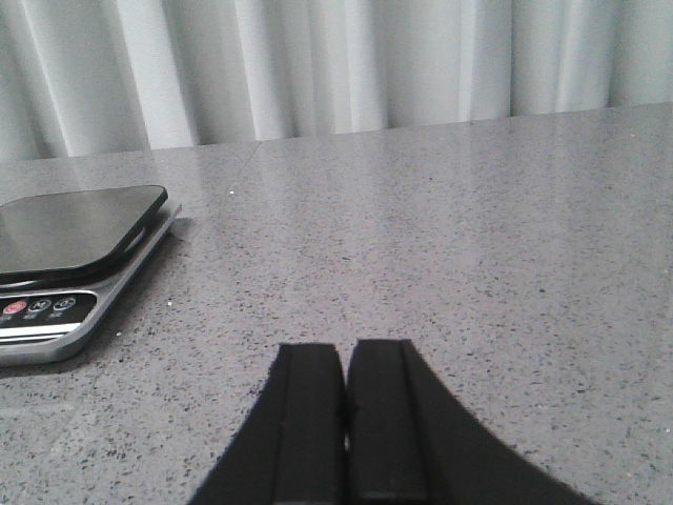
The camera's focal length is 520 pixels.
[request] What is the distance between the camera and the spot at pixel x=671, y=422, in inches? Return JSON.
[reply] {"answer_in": 8.1}
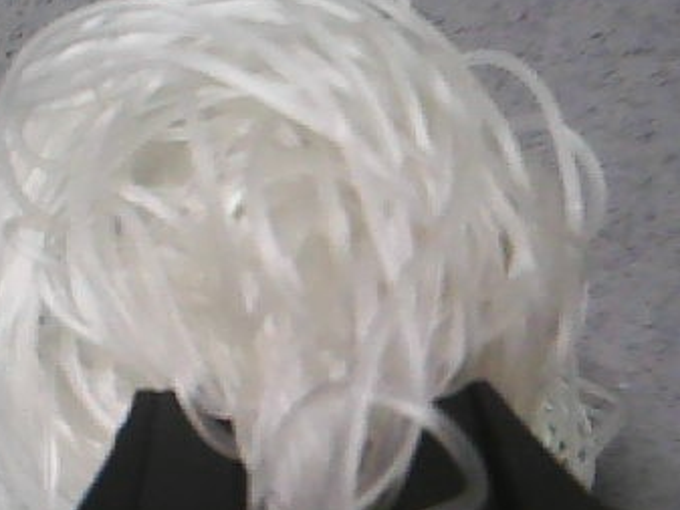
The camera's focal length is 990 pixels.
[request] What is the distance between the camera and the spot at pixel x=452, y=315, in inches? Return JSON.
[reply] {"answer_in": 4.4}
